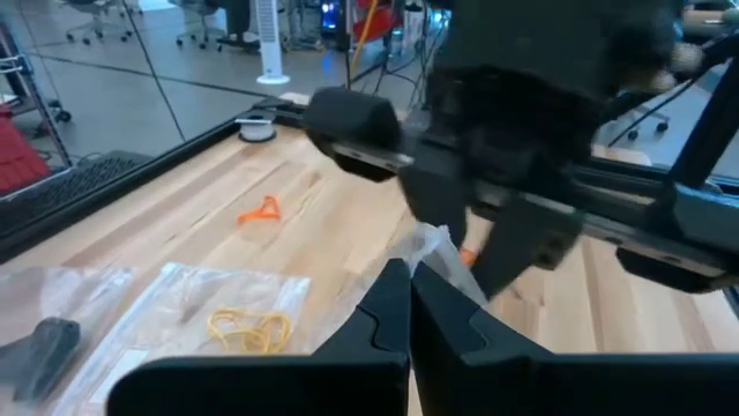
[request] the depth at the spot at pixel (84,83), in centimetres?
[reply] 330.5 centimetres.
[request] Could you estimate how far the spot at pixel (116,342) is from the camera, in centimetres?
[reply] 31.5 centimetres.
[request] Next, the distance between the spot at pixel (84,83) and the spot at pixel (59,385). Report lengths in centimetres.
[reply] 402.7 centimetres.
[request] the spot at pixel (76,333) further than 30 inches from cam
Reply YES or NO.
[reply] NO.
